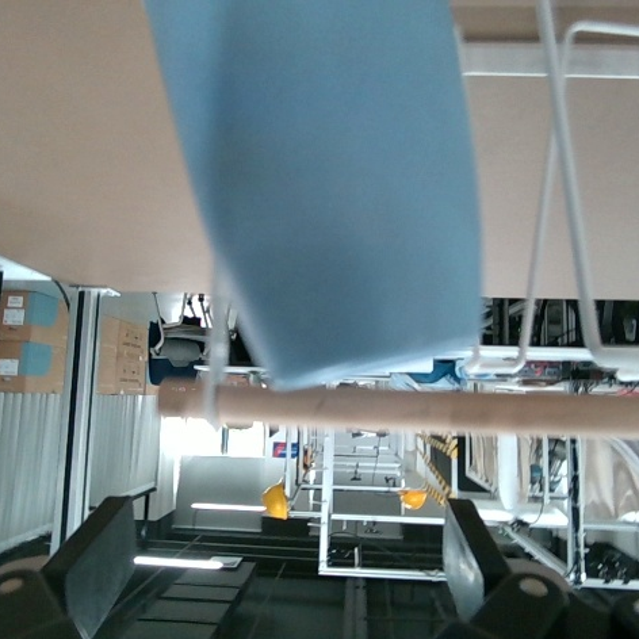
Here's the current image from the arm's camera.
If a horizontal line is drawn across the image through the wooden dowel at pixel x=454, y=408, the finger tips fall below it.
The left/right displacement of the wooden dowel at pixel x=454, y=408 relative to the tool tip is 5 cm right.
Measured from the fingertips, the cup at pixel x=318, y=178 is 11 cm away.
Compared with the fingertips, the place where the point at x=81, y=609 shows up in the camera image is lower.
